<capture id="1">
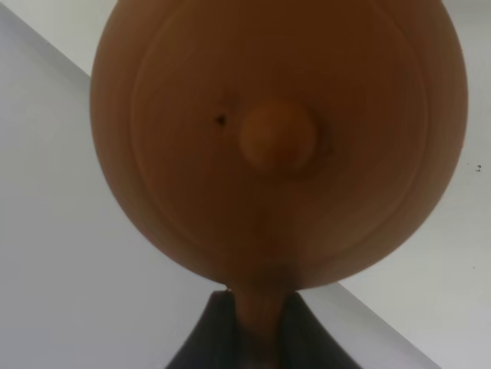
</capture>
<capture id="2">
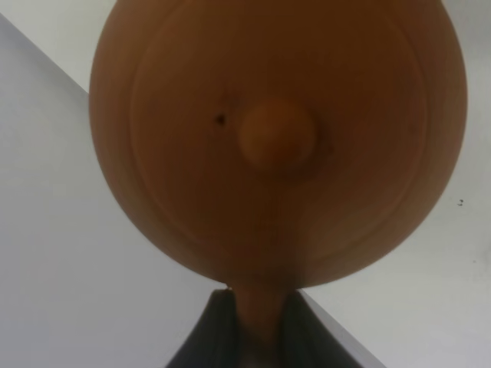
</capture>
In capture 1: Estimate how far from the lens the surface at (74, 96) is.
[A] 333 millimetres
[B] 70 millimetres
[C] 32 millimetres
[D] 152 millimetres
A
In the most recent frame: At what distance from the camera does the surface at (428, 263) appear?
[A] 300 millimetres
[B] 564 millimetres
A
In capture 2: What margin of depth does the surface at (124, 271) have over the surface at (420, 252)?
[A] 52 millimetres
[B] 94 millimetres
B
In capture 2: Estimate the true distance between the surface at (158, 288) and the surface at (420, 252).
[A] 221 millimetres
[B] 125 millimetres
A
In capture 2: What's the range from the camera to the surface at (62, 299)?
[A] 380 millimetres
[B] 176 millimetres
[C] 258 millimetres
A
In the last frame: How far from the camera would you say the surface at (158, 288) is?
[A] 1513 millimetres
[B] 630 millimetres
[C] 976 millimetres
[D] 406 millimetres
D
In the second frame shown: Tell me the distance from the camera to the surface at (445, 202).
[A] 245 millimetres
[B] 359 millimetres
A
